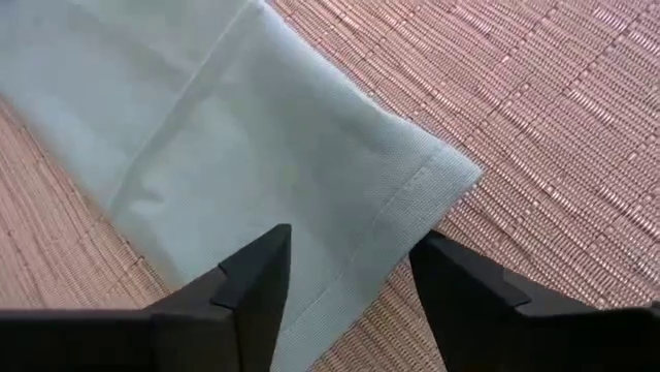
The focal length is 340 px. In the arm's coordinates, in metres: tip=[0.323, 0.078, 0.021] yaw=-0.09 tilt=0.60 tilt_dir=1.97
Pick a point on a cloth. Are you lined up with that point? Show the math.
Cloth: pixel (217, 135)
Going straight down, the gripper lands at: (375, 244)
Error right in the image ≈ -0.076 m
Error up in the image ≈ 0.050 m
Image right, in the arm's axes = (cos(yaw), sin(yaw)) = (cos(-0.09), sin(-0.09)) = (0.996, -0.090)
Image up, in the arm's axes = (-sin(yaw), cos(yaw)) = (0.090, 0.996)
Move = error right × image right + error up × image up = -0.076 × (0.996, -0.090) + 0.050 × (0.090, 0.996) = (-0.071, 0.057) m
Goal = tip + move = (0.323, 0.078) + (-0.071, 0.057) = (0.252, 0.135) m
Length of the move = √((-0.071)² + 0.057²) = 0.091 m
Lined up (within 0.02 m)? 0.091 ≥ 0.02, so no
